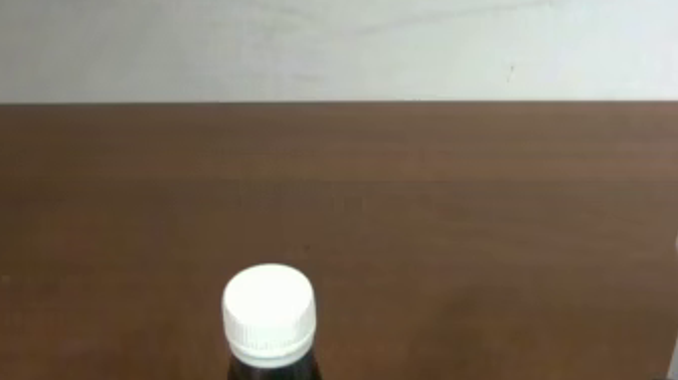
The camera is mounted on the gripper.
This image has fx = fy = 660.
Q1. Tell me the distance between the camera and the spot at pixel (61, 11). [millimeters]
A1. 584 millimeters

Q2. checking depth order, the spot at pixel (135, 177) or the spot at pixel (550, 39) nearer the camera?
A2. The spot at pixel (135, 177)

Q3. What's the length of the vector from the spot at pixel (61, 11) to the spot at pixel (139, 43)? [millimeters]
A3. 74 millimeters

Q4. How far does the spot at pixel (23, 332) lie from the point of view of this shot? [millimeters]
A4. 354 millimeters

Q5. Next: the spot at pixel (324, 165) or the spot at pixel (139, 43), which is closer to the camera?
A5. The spot at pixel (324, 165)

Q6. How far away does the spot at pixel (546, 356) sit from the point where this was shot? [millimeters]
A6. 338 millimeters

